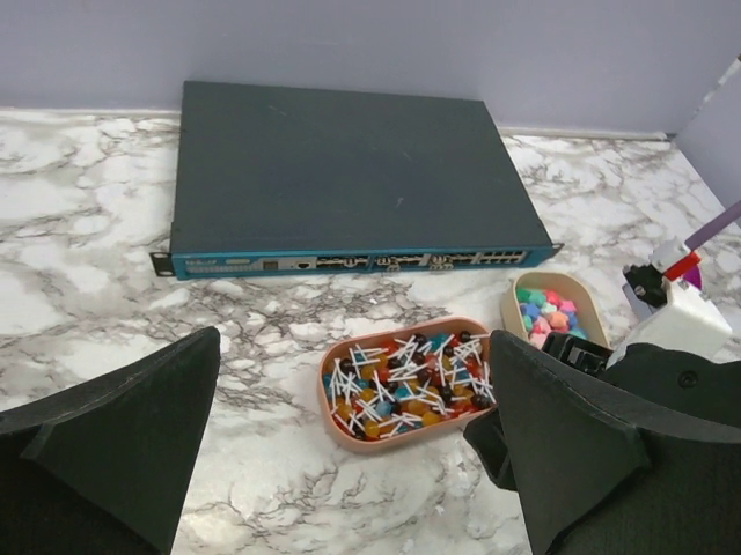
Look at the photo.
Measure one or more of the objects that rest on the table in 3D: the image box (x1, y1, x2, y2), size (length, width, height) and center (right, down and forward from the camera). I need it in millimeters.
- black network switch: [153, 82, 559, 279]; [445, 285, 44]; [-18, -131, 594] mm

